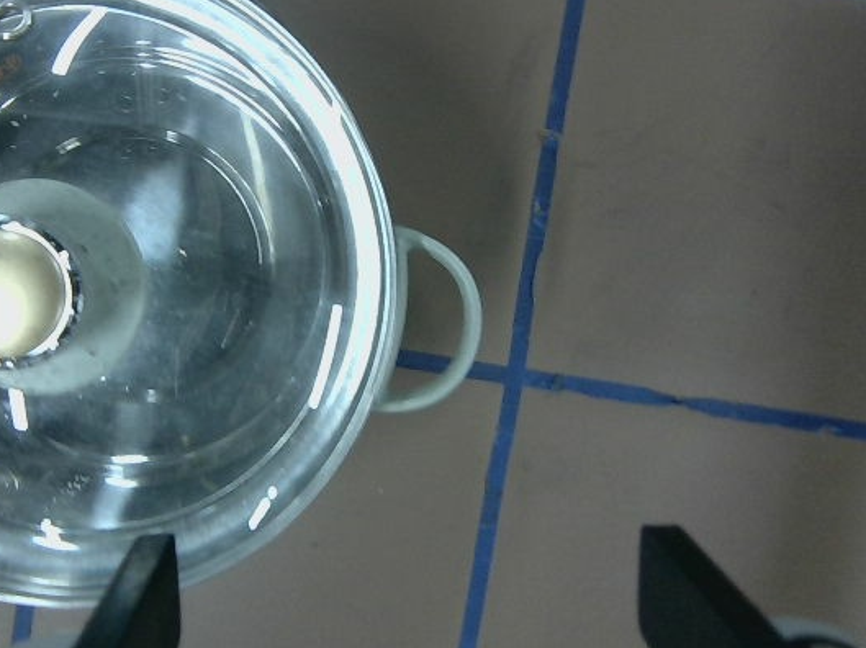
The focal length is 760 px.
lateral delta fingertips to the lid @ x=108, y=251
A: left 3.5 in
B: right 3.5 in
A
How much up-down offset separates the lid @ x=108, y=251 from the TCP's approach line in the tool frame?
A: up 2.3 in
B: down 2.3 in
A
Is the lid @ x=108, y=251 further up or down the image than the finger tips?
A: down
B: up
B
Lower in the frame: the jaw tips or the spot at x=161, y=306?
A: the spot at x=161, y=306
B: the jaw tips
B
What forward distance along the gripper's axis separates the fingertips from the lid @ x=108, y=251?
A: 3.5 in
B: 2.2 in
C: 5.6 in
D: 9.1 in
A
